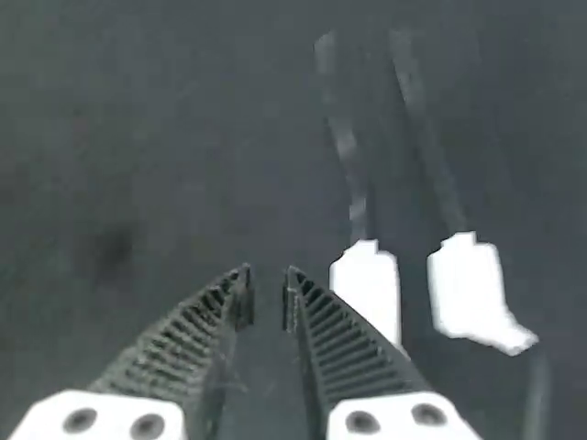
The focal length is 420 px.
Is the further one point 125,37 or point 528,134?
point 528,134

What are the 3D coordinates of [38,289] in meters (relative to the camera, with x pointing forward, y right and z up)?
(0.235, -0.141, -0.042)

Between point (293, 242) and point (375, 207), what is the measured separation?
0.05m

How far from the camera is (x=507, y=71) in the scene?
257mm

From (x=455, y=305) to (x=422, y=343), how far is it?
0.03 metres

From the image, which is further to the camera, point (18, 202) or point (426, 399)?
point (18, 202)

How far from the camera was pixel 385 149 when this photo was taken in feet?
0.82

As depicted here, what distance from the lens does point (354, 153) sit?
248 millimetres

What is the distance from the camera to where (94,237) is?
0.24 meters

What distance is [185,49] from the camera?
24.0cm

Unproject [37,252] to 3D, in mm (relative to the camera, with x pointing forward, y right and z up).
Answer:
(235, -141, -22)

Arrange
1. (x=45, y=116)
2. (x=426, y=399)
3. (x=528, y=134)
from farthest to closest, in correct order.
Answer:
(x=528, y=134), (x=45, y=116), (x=426, y=399)

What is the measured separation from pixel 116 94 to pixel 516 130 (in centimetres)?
23.9

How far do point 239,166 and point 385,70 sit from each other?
105 millimetres

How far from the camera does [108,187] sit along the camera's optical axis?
237 millimetres

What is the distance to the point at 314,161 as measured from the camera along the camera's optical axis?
0.803 ft

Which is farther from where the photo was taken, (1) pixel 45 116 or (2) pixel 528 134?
(2) pixel 528 134

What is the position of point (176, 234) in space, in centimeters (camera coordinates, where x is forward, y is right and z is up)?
(24.0, -6.5, -1.2)

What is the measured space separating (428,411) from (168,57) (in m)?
0.22

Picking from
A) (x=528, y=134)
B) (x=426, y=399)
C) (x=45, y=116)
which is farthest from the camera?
(x=528, y=134)

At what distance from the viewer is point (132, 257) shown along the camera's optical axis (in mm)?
238

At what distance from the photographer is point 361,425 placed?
7.7cm
